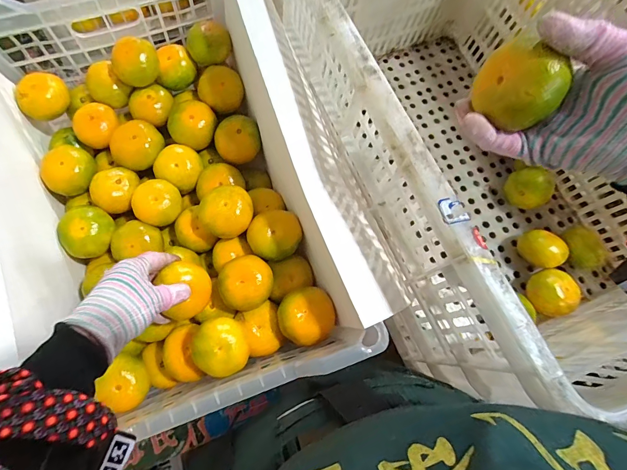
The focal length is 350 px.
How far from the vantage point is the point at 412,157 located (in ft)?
1.036

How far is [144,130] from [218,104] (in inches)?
4.48

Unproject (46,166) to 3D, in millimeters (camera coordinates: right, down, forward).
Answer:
(-360, -92, 434)

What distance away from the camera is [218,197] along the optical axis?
425 millimetres

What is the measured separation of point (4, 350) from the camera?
0.952 feet

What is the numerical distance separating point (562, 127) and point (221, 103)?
0.407 m

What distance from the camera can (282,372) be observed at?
35.3cm

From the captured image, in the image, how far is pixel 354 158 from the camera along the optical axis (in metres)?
0.456

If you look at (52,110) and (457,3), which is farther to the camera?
(457,3)

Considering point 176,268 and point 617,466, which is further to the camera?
point 176,268

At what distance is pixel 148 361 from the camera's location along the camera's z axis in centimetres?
44.2

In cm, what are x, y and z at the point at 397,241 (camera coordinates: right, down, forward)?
(9.5, 0.8, 42.3)

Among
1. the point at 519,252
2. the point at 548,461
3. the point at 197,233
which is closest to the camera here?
the point at 548,461

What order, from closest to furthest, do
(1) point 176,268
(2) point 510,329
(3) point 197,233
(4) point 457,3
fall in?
(2) point 510,329 < (1) point 176,268 < (3) point 197,233 < (4) point 457,3

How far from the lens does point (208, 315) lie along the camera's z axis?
1.430 feet

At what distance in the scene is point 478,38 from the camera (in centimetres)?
72.2

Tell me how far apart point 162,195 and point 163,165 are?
46mm

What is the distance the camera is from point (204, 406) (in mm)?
333

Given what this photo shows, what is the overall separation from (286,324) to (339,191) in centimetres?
16.8

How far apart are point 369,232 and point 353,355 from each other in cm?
14.0

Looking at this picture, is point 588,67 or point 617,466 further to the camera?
point 588,67

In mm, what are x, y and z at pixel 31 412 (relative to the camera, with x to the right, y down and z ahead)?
(-176, 111, 200)

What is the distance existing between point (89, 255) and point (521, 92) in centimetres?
48.6
